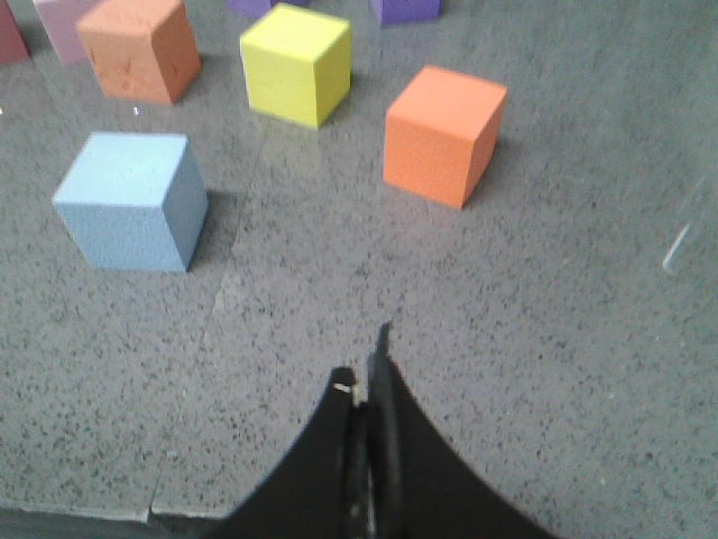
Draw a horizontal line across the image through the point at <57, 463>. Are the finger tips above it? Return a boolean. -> True.
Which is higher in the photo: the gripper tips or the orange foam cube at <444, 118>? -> In the photo, the orange foam cube at <444, 118> appears higher than the gripper tips.
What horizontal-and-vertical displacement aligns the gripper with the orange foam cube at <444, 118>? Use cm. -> I'd say 5.0 centimetres to the right and 3.1 centimetres up.
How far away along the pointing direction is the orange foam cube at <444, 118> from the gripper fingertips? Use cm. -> 25.0 centimetres or so.
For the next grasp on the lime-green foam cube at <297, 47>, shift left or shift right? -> The answer is left.
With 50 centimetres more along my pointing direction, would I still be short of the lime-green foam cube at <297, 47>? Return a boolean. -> False
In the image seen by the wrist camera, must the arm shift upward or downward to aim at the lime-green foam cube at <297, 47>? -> Up from the camera's view.
